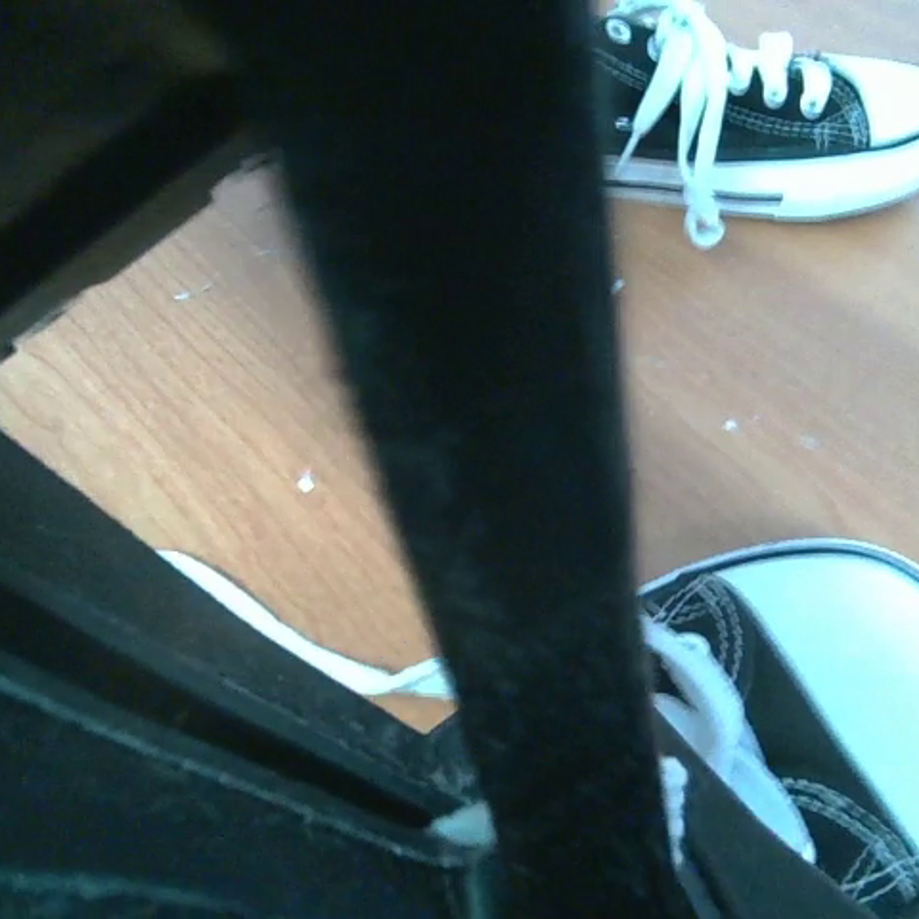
Does the left half of the photo contain less or more of the shoe @ x=718, y=129 than the right half?
A: less
B: more
A: less
To slide the white toe cap @ x=906, y=96 away from the shoe @ x=718, y=129, which way should I push it, right or left, from the camera's view?
A: right
B: left
A: right
